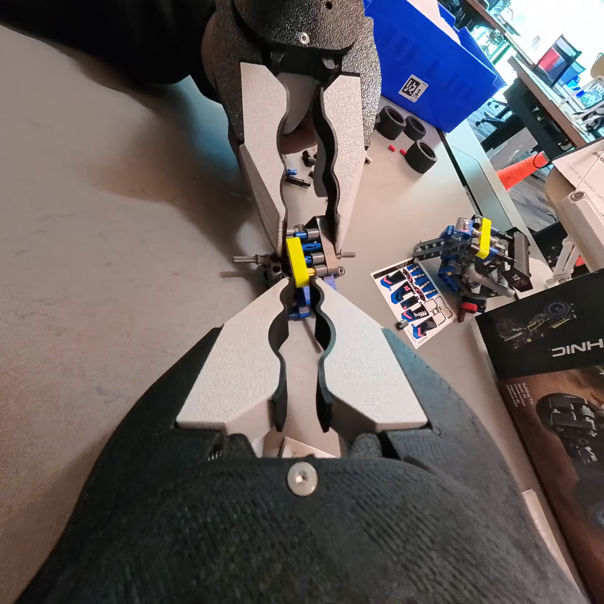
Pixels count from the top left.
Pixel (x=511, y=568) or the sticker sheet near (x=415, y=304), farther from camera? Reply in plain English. Comparing pixel (x=511, y=568) with the sticker sheet near (x=415, y=304), the object at greater depth is the sticker sheet near (x=415, y=304).
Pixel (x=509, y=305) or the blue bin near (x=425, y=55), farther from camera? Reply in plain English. Comparing pixel (x=509, y=305) with the blue bin near (x=425, y=55), the object at greater depth is the blue bin near (x=425, y=55).
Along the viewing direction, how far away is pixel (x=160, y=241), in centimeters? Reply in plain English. Along the camera's viewing axis, pixel (x=160, y=241) is 16.3 centimeters out.
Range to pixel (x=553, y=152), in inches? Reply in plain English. Seen from the camera, pixel (x=553, y=152) lies at a depth of 53.1 inches.
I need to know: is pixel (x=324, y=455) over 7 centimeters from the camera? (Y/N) Y
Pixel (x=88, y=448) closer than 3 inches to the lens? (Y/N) N
